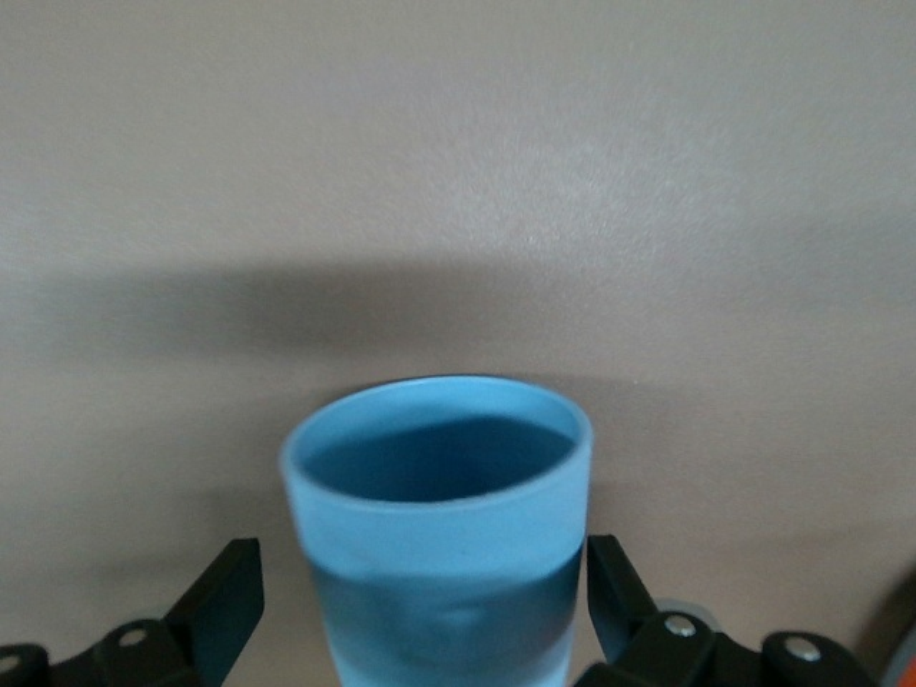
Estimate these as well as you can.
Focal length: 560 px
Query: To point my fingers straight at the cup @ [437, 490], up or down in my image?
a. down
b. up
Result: b. up
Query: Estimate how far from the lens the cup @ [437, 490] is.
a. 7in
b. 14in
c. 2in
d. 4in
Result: a. 7in
